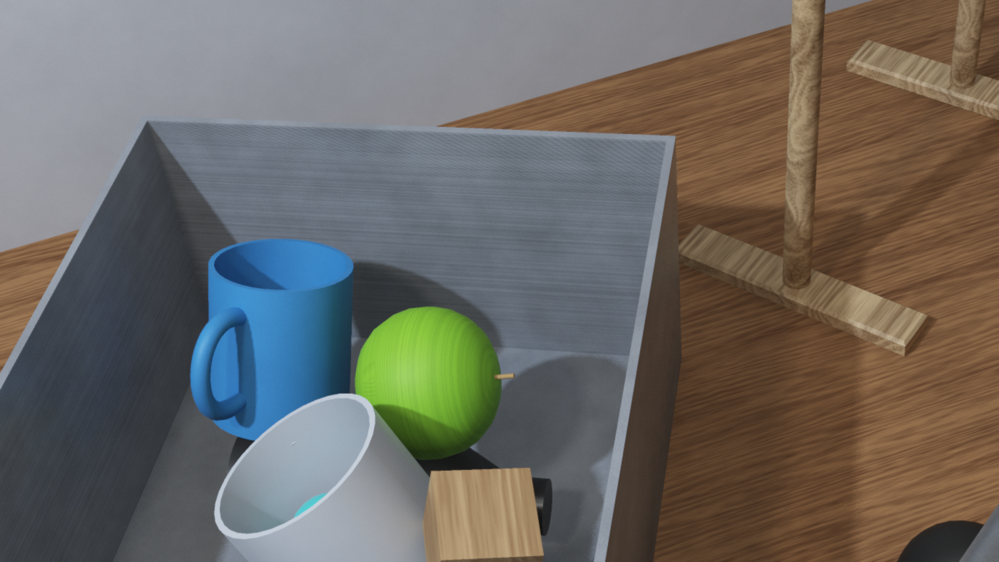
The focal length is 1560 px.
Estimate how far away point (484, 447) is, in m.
0.899
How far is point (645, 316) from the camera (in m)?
0.728
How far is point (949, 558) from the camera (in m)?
0.740
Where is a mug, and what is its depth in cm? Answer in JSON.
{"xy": [309, 469], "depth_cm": 77.2}
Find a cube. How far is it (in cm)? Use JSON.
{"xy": [482, 517], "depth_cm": 67.2}
